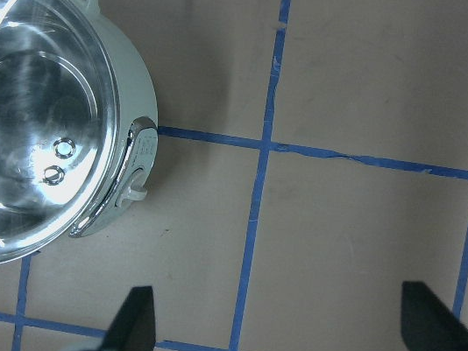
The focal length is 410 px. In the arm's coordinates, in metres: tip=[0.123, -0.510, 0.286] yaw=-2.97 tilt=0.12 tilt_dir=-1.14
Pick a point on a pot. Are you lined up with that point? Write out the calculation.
Pot: at (142, 103)
Where the gripper would land: (265, 204)
Gap right in the image ≈ -0.111 m
Gap up in the image ≈ 0.103 m
Image right, in the arm's axes = (cos(yaw), sin(yaw)) = (cos(-2.97), sin(-2.97)) = (-0.985, -0.171)
Image up, in the arm's axes = (-sin(yaw), cos(yaw)) = (0.171, -0.985)
Move = gap right × image right + gap up × image up = -0.111 × (-0.985, -0.171) + 0.103 × (0.171, -0.985) = (0.127, -0.082) m
Goal = tip + move = (0.123, -0.510) + (0.127, -0.082) = (0.250, -0.592) m
Distance to move = √(0.127² + (-0.082)²) = 0.151 m
Lined up (within 0.02 m)? 0.151 ≥ 0.02, so no
